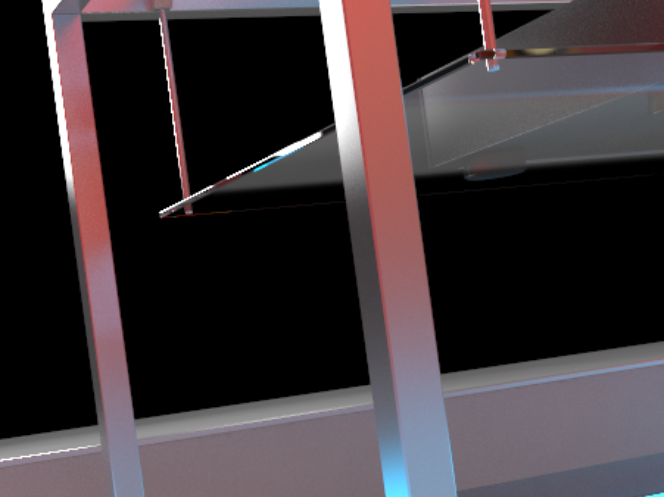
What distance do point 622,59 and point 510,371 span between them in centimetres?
190

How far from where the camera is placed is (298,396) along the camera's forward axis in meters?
2.72

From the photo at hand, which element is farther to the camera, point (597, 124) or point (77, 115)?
point (77, 115)

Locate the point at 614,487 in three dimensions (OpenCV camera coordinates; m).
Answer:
(0.51, 0.43, 2.35)

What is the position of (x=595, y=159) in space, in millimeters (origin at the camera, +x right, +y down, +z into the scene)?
(226, -76, 1139)

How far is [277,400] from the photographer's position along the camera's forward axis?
2623 millimetres

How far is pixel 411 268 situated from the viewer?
0.60 metres

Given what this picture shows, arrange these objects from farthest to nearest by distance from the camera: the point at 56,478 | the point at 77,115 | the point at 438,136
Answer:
1. the point at 56,478
2. the point at 77,115
3. the point at 438,136

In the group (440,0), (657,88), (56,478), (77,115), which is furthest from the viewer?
(56,478)

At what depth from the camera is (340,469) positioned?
191cm

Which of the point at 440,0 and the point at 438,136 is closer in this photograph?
the point at 438,136

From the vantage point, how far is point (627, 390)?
7.01 feet

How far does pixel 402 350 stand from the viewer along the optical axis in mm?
597

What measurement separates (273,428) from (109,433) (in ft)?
2.69

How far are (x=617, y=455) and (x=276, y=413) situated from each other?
557 mm

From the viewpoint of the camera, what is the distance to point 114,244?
263cm

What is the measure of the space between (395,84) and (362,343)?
224 cm

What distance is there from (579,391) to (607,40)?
1236 mm

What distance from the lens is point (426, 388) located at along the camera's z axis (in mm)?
600

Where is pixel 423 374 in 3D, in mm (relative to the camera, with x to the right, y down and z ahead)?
(42, 58, 601)

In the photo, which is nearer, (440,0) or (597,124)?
(597,124)

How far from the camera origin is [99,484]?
5.77ft

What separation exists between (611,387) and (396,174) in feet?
5.24
